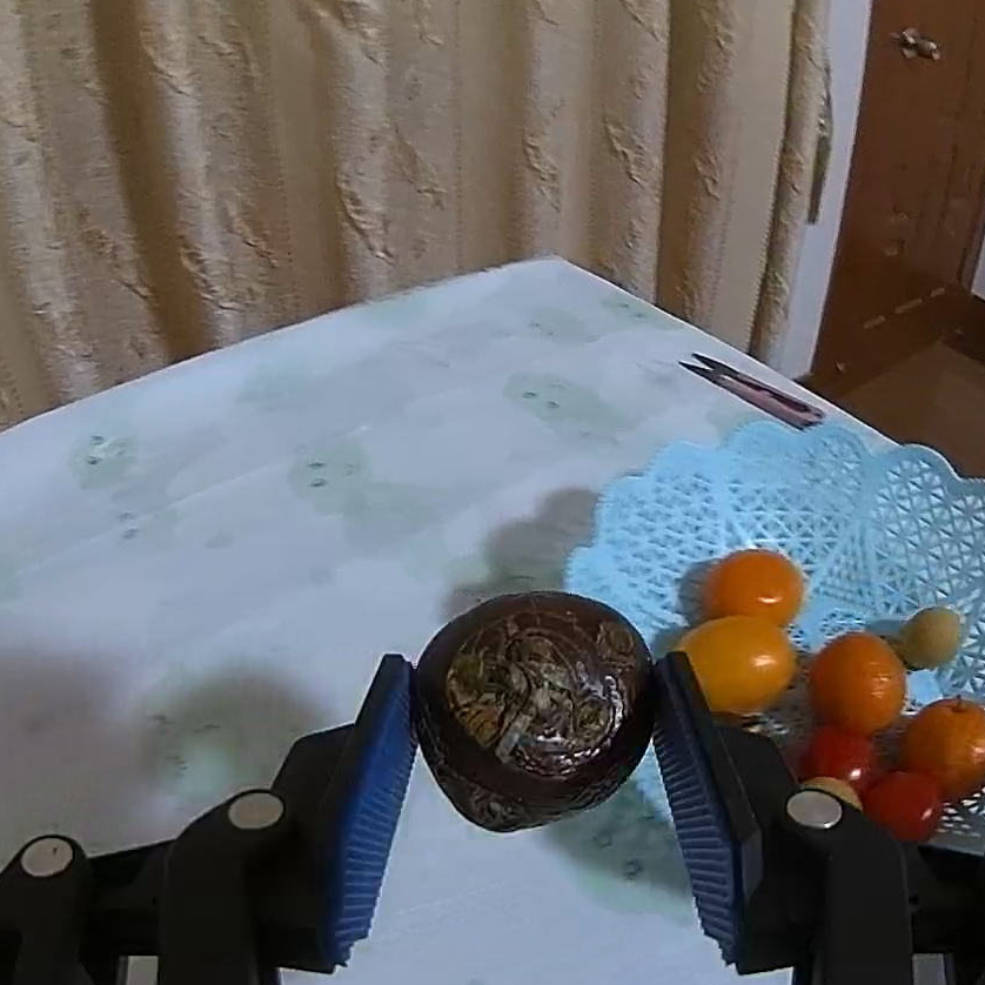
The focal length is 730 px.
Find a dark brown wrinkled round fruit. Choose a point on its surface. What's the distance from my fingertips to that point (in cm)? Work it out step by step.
Where the fingertips would meet: at (532, 675), depth ≈ 13.1 cm
Dark brown wrinkled round fruit: at (531, 685), depth ≈ 10.7 cm
Forward = object depth - fingertip depth = 10.7 - 13.1 = -2.4 cm
Right of the fingertips ≈ 0.0 cm
Down from the fingertips ≈ -0.5 cm
Straight-line distance = √(forward² + right² + down²) = √((-2.4)² + 0.0² + (-0.5)²) = 2.5 cm
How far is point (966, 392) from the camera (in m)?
1.95
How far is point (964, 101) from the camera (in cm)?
147.2
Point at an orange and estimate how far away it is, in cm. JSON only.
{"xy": [858, 679], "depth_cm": 22.8}
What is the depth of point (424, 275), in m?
0.81
